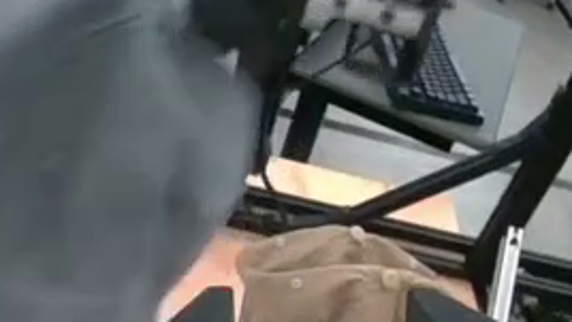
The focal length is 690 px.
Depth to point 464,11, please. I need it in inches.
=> 62.8 inches.
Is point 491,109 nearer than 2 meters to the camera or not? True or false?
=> True.
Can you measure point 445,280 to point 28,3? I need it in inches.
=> 32.8 inches.
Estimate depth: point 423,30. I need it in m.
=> 0.302 meters.
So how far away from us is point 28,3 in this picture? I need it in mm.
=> 186 millimeters.
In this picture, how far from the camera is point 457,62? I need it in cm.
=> 132.2 centimeters.
